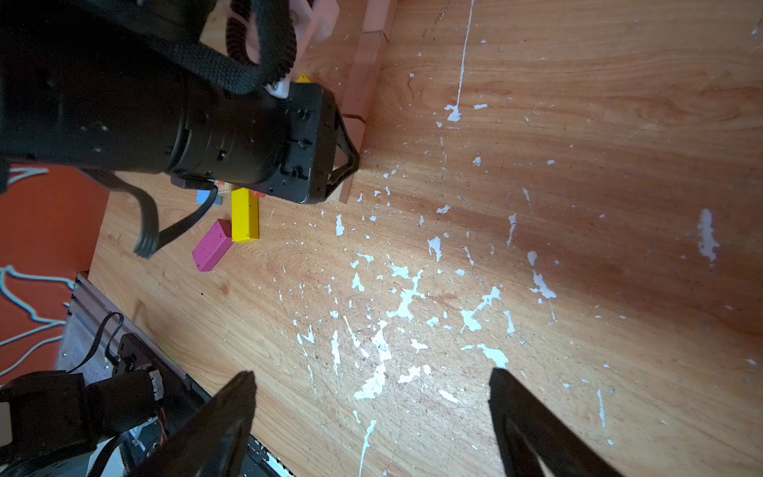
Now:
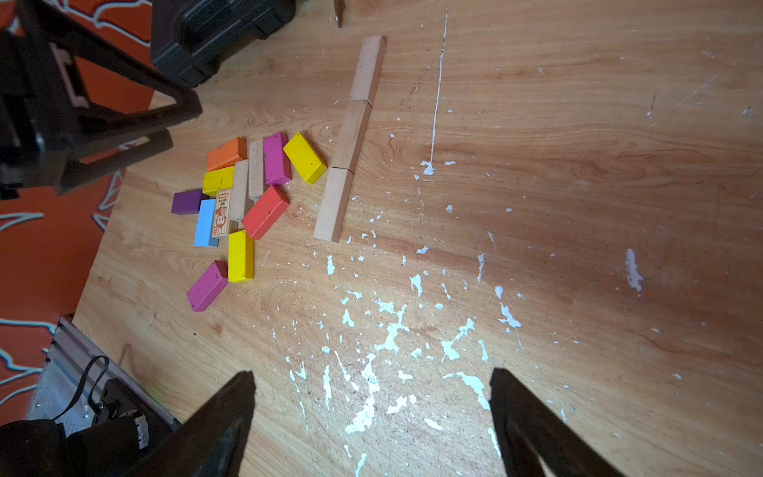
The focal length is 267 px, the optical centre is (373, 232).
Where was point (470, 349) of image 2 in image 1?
[494, 320]
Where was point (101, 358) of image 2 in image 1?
[117, 314]
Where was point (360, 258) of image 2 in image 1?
[372, 218]
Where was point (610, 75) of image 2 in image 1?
out of view
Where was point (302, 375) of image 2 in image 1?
[309, 339]
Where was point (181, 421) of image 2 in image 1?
[193, 379]
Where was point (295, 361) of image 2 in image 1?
[303, 325]
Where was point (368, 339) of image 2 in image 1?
[380, 305]
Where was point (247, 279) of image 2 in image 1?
[252, 239]
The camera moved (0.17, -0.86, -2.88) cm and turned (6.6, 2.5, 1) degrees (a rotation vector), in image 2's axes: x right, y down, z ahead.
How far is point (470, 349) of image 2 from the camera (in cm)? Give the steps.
Match in image 1: (494, 320)
Lens distortion: small, but non-square pixels can throw off triangulation
Estimated depth ~ 22.6 cm
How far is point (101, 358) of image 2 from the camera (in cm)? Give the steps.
Match in image 1: (117, 314)
Lens distortion: small, but non-square pixels can throw off triangulation
Estimated depth ~ 41.8 cm
